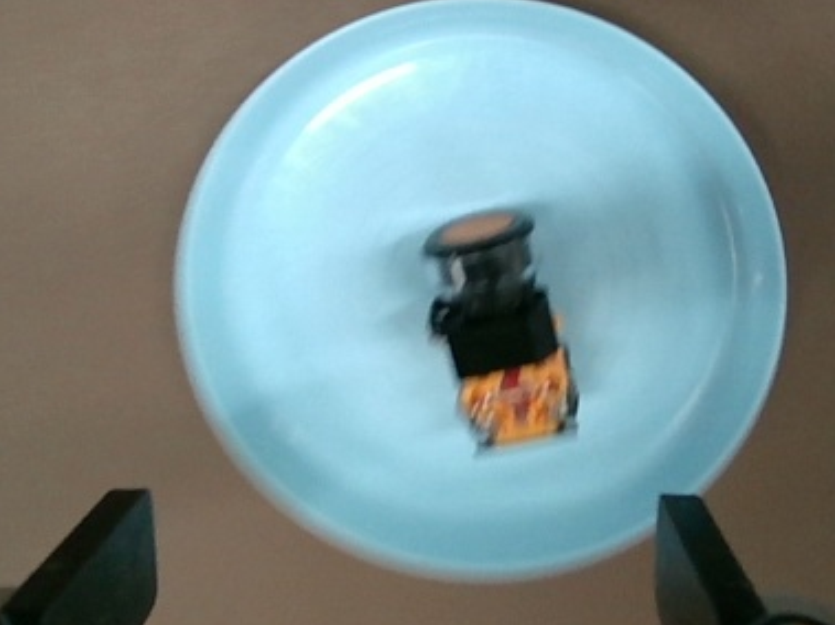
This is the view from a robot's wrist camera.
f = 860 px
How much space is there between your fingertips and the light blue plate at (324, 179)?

12.8cm

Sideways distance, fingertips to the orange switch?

2.3cm right

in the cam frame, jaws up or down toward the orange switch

Up

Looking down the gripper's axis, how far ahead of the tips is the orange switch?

8.6cm

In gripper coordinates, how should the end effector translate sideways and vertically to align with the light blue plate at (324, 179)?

3.1cm left and 6.5cm up

